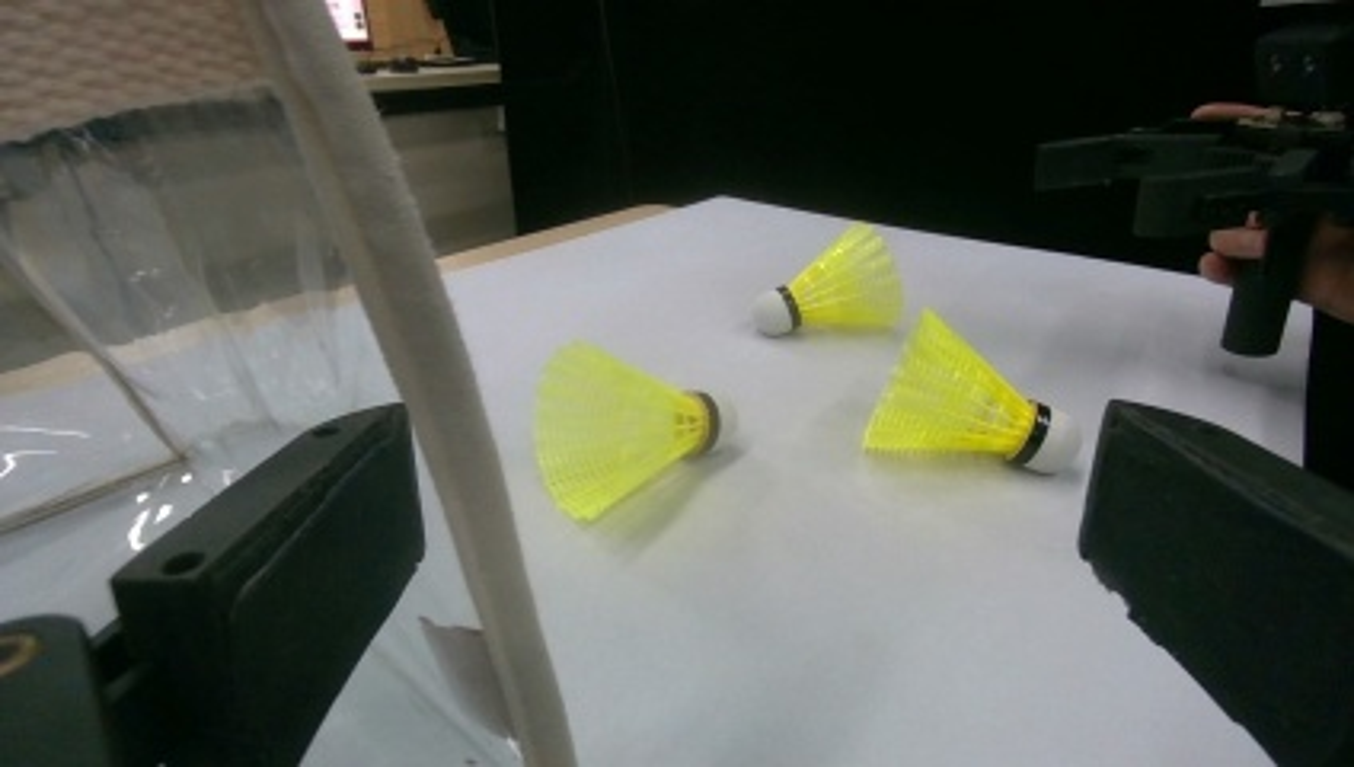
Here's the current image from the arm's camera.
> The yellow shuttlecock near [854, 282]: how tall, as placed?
As it sits, the yellow shuttlecock near [854, 282] is 2.0 inches tall.
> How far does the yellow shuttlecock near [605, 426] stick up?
In this pose, the height of the yellow shuttlecock near [605, 426] is 2.1 inches.
